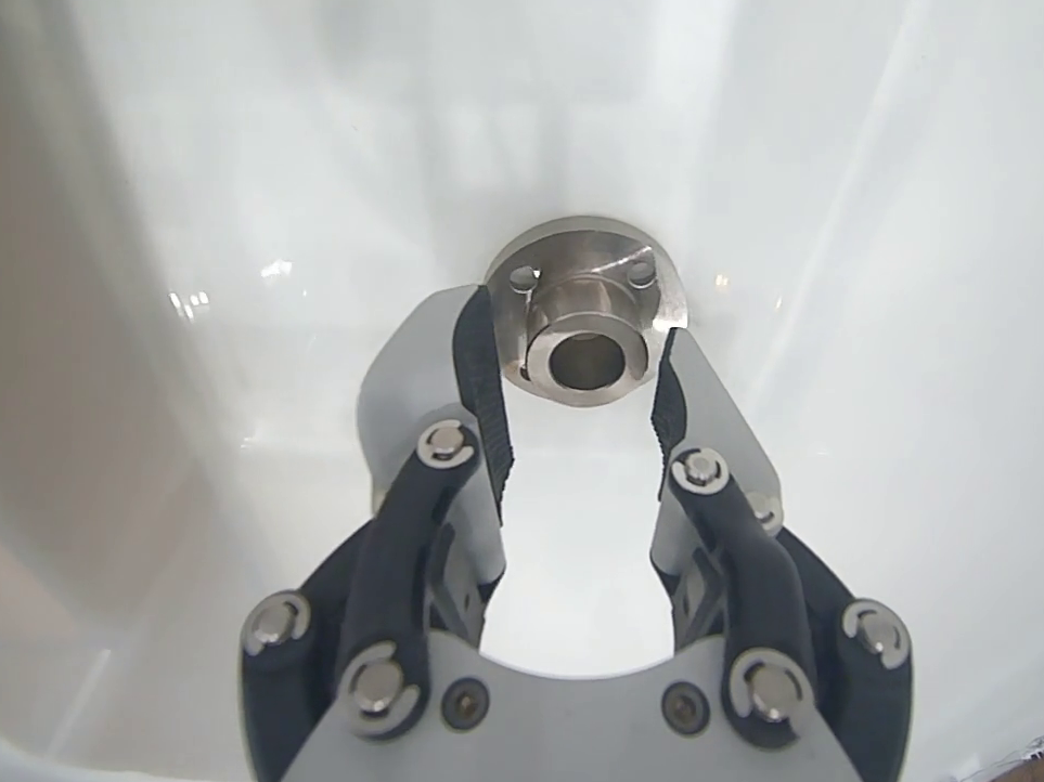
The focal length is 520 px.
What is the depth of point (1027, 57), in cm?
11.2
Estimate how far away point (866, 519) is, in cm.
22.3
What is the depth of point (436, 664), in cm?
6.3
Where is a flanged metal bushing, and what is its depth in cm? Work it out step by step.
Position in the image: (582, 357)
Edge pixels: (574, 218), (605, 403)
Apparent size = √((605 − 574)² + (403 − 218)²) = 188 px
True size ≈ 4.8 cm
Depth = focal length × true size ÷ apparent size = 520 × 4.8 ÷ 188 = 13.3 cm
